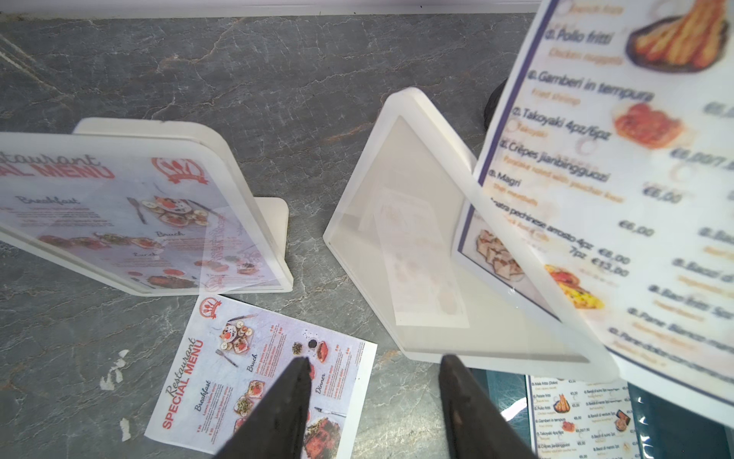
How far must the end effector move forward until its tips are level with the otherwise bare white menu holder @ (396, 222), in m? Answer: That'd be 0.107 metres.
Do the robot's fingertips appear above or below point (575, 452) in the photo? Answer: In the photo, the robot's fingertips are above point (575, 452).
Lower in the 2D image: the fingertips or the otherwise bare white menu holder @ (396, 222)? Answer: In the 2D image, the fingertips appear lower than the otherwise bare white menu holder @ (396, 222).
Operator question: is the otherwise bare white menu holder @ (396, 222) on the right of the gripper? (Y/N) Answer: Y
